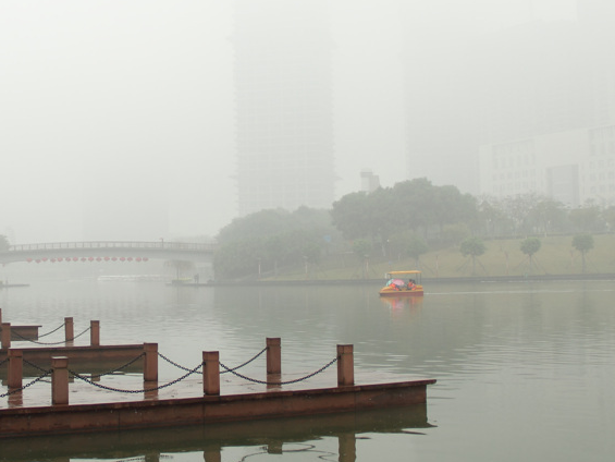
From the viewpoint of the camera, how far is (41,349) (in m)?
26.2

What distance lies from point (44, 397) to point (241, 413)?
13.3 ft

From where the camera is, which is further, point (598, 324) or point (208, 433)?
point (598, 324)

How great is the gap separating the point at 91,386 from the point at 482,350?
17.7m

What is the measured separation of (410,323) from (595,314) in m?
10.6

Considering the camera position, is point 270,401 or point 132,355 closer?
point 270,401

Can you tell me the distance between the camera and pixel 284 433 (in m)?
16.9

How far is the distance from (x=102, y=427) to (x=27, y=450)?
1.53m

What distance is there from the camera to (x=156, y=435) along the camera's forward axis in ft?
53.4

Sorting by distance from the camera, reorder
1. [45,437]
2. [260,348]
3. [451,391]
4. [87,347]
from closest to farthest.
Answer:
[45,437] < [451,391] < [87,347] < [260,348]

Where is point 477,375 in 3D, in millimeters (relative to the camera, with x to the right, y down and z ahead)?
(4859, 4185, 25876)

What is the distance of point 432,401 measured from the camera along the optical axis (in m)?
21.2

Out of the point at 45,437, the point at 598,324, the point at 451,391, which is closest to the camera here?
the point at 45,437

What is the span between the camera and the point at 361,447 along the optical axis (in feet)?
53.2

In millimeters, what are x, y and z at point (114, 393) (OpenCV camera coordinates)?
(-4048, 3421, 17622)

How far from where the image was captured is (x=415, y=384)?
19486 mm

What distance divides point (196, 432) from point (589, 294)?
62430 millimetres

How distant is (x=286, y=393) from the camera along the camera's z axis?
1770 centimetres

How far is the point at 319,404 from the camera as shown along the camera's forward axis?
59.2 ft

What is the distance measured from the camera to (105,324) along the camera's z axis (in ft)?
177

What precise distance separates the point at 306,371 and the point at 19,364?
709cm

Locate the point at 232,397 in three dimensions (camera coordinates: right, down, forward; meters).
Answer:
(-1.53, 3.33, 17.18)
